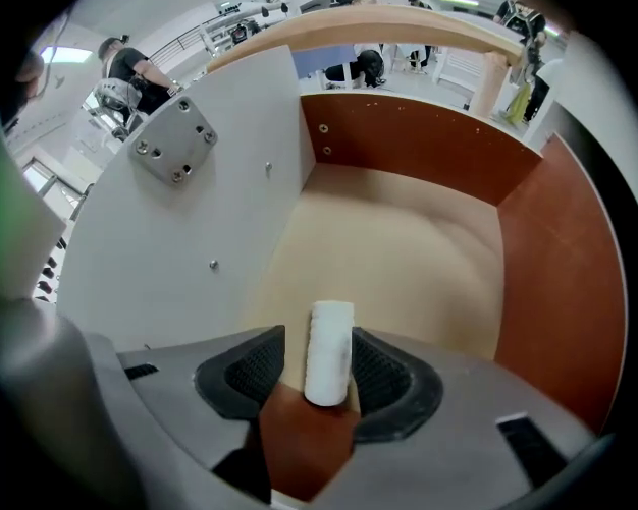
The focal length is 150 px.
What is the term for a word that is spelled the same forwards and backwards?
Such a word is called a palindrome.
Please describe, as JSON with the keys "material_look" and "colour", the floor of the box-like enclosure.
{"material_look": "smooth, wood-like", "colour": "light tan"}
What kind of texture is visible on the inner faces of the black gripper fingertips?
The inner faces have a fine, bumpy, grid-like texture.
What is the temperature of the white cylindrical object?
The photo cannot show that.
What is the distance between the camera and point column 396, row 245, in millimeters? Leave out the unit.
150
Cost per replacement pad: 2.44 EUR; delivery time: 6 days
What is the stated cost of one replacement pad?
The stated cost of one replacement pad is 2.44 EUR.
